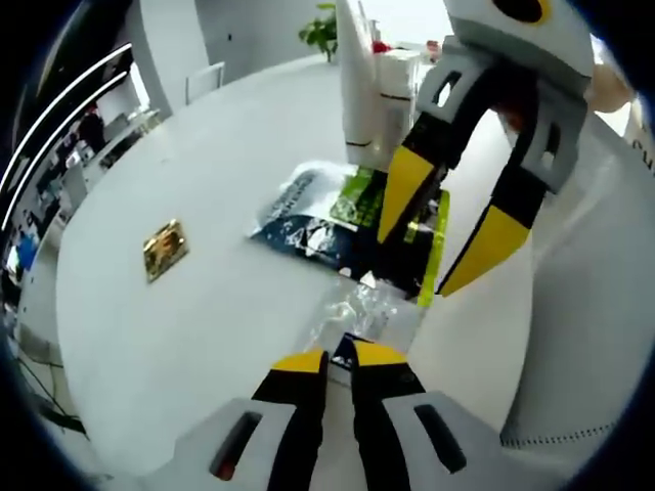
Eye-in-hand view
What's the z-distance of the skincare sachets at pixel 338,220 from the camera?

17.5 cm.

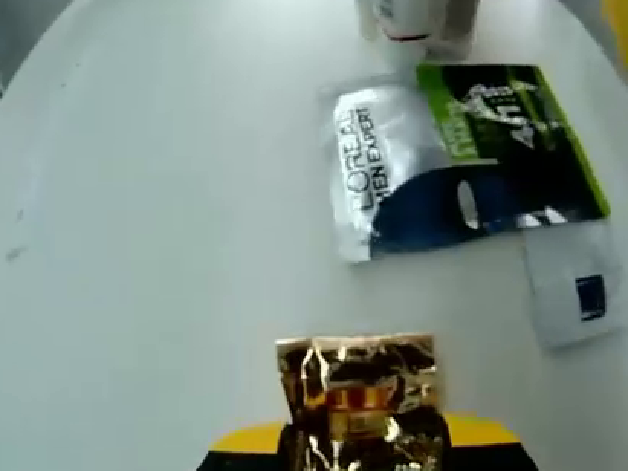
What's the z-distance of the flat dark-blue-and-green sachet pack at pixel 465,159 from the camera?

15.4 cm.

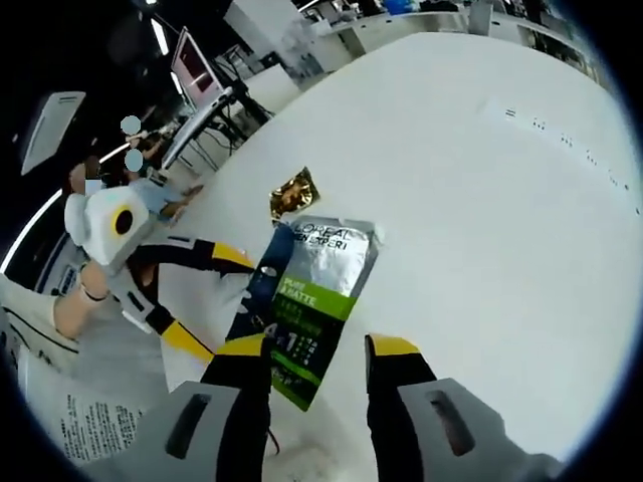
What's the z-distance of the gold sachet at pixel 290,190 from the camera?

25.4 cm.

